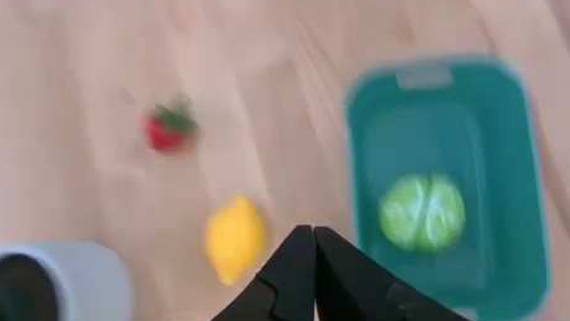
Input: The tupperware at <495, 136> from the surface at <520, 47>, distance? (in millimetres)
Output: 74 millimetres
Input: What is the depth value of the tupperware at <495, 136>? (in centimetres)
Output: 28.2 centimetres
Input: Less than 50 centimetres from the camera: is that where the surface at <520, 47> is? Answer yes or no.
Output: Yes
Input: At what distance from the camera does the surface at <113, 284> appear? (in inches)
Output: 11.5 inches
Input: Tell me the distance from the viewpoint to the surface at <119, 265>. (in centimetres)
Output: 32.3 centimetres
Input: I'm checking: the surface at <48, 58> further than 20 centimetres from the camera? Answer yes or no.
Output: Yes
